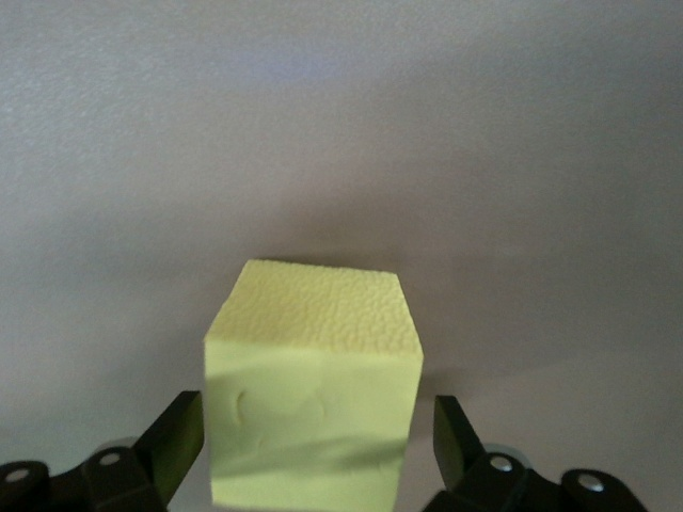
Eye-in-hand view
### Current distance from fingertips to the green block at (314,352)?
Straight-line range from the fingertips to the green block: 6.5 centimetres.

